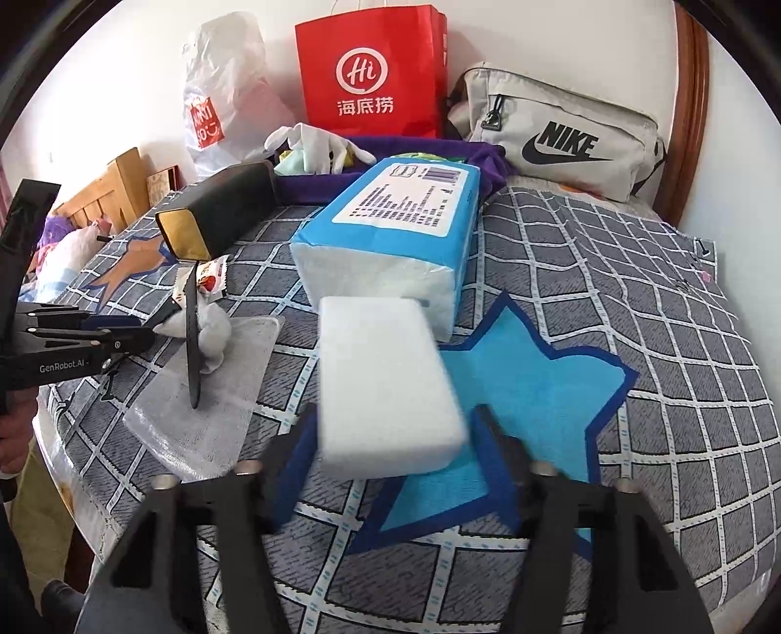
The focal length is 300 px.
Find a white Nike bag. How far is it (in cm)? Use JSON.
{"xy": [595, 146], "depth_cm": 30.5}
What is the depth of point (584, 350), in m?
0.148
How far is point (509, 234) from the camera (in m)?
0.248
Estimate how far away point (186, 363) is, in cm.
16.1
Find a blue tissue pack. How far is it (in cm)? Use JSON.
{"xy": [394, 234], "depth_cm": 14.4}
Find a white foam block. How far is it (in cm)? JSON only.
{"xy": [391, 417], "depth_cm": 10.0}
